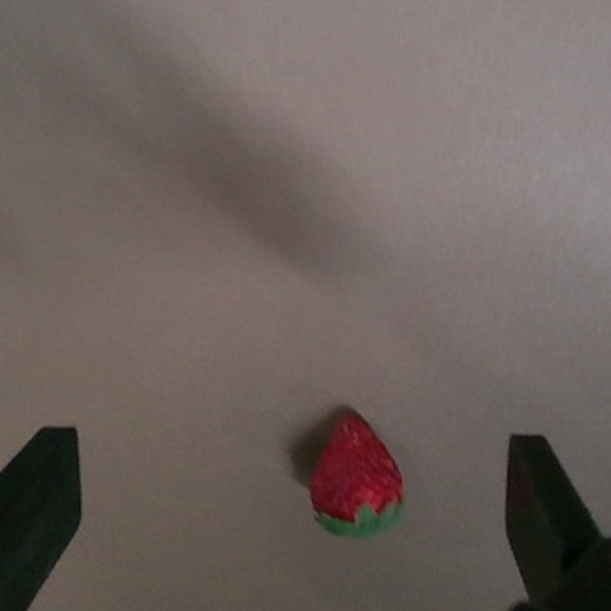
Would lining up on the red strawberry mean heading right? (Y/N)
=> Y
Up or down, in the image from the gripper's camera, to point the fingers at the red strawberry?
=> down
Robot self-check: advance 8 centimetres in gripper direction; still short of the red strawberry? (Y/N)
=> N
